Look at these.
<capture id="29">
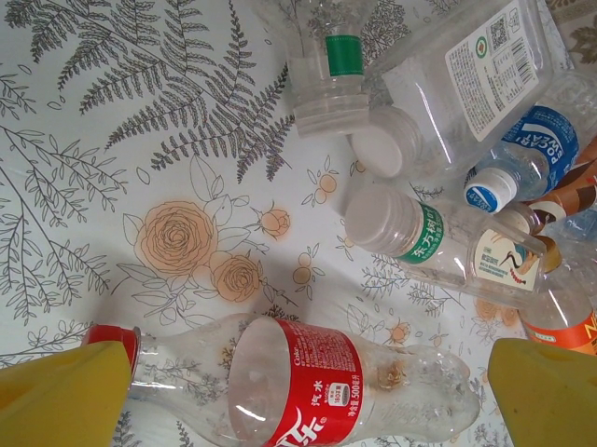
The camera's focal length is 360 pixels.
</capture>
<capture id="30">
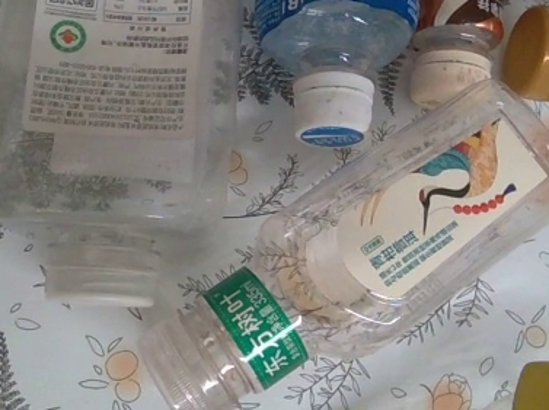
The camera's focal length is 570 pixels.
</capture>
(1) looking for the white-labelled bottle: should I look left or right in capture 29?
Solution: Right
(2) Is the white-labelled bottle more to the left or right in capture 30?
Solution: Left
